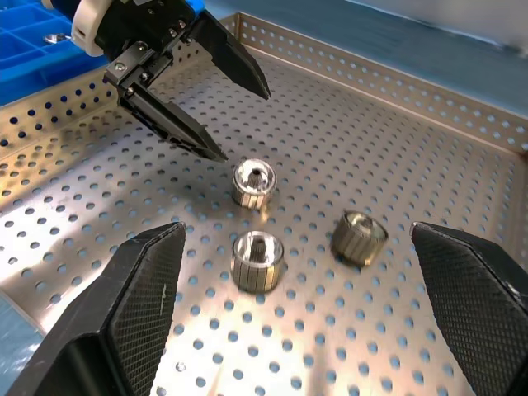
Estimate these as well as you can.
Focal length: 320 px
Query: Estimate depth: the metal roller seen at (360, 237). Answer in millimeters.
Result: About 230 mm
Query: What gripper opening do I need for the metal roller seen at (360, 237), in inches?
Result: About 1.4 in
